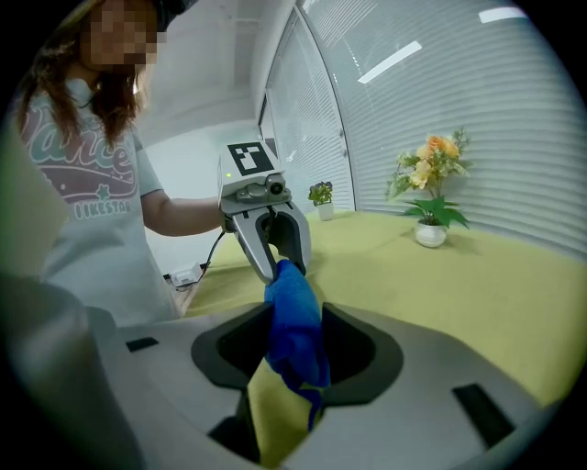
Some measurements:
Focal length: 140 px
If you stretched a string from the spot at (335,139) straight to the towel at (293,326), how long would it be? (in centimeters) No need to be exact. 77cm
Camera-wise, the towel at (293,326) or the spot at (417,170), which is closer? The towel at (293,326) is closer.
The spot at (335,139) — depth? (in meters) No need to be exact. The depth is 0.60m.
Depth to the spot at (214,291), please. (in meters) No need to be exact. Approximately 0.21m.
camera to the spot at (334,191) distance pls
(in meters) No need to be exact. That's 0.75m.
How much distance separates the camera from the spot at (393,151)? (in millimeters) The camera is 368mm from the spot at (393,151).
